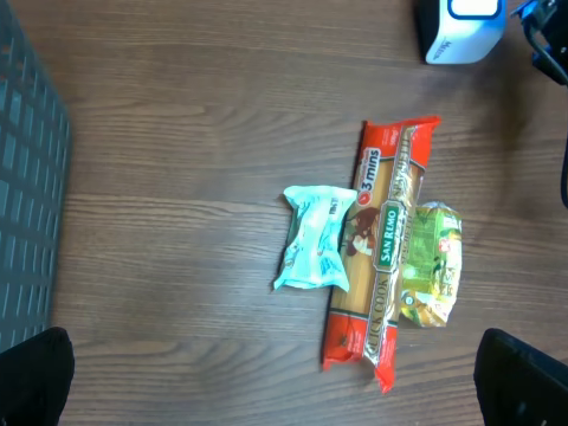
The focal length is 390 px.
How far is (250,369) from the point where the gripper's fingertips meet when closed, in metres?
0.36

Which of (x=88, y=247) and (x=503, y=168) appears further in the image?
(x=503, y=168)

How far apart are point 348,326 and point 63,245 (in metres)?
0.33

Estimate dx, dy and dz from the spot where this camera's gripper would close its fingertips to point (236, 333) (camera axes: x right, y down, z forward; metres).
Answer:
(-0.050, 0.101, 0.333)

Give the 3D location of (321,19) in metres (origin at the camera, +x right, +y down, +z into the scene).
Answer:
(0.051, -0.269, 0.536)

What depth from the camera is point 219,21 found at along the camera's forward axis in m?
0.52

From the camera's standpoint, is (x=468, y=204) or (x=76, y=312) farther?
(x=468, y=204)

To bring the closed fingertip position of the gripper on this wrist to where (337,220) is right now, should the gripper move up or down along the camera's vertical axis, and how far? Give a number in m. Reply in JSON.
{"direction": "up", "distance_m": 0.025}

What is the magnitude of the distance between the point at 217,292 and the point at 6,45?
29.9cm

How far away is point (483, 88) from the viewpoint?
1.780 ft

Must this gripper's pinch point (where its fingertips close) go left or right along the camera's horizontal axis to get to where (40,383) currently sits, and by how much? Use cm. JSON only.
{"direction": "left", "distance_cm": 4.9}

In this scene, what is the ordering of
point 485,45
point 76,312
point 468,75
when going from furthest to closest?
point 468,75, point 485,45, point 76,312

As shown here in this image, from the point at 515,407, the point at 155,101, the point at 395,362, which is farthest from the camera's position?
the point at 155,101

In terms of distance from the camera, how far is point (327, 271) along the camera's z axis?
0.42 m

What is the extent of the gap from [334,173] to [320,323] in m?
0.18

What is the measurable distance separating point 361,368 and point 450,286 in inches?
5.28

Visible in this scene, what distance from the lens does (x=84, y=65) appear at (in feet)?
1.57

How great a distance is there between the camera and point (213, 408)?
40.8 cm

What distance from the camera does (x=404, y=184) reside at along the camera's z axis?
436 mm

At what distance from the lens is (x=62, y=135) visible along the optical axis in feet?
1.34

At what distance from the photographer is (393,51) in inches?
21.20

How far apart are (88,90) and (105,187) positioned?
131 millimetres

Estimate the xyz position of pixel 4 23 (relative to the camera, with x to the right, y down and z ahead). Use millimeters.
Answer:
(-208, -141, 275)

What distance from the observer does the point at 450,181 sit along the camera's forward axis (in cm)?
50.2

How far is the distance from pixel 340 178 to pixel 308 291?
146mm

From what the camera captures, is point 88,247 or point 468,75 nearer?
point 88,247

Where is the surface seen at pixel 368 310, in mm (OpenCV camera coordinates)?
(87, 102, 403)
